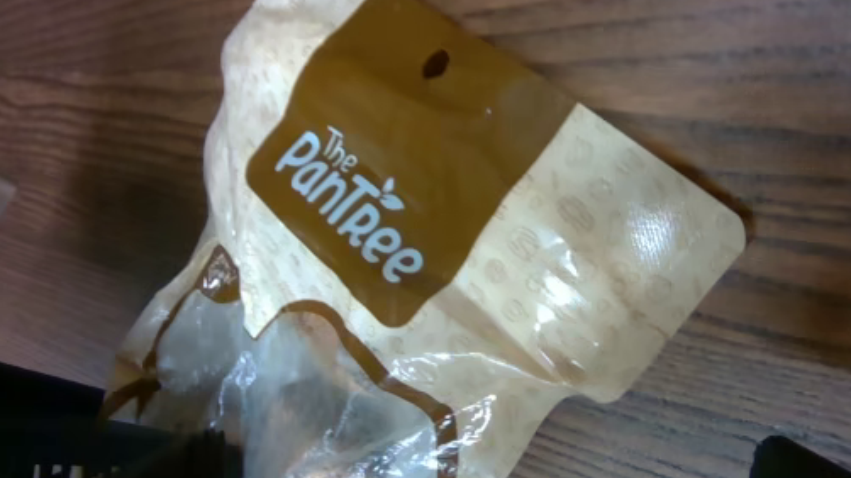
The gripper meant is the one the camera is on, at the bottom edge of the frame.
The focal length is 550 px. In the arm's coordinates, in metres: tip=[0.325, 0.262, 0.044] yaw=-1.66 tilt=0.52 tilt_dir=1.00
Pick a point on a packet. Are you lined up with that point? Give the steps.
Packet: pixel (458, 260)
Where the gripper would land: (567, 379)
Offset right in the picture ≈ -0.026 m
Offset up in the picture ≈ 0.027 m
Picture right, in the arm's axes = (cos(yaw), sin(yaw)) = (cos(-1.66), sin(-1.66)) = (-0.089, -0.996)
Picture up, in the arm's axes = (-sin(yaw), cos(yaw)) = (0.996, -0.089)
Move = offset right × picture right + offset up × picture up = -0.026 × (-0.089, -0.996) + 0.027 × (0.996, -0.089) = (0.029, 0.023) m
New position = tip + move = (0.325, 0.262) + (0.029, 0.023) = (0.354, 0.285) m
Distance to move = √(0.029² + 0.023²) = 0.037 m
Lined up (within 0.02 m)? 0.037 ≥ 0.02, so no
